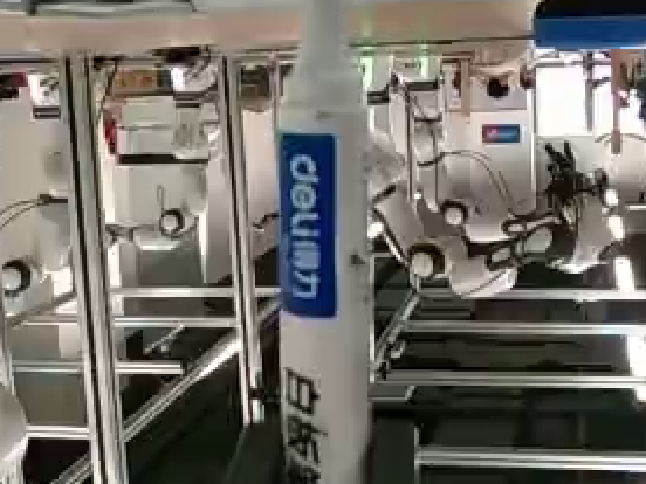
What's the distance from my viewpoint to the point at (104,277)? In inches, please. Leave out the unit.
62.3

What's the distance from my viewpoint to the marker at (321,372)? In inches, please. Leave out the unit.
5.2

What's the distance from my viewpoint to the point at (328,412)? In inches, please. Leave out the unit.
5.3

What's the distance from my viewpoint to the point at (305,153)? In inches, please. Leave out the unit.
4.9

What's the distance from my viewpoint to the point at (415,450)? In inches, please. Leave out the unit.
5.5

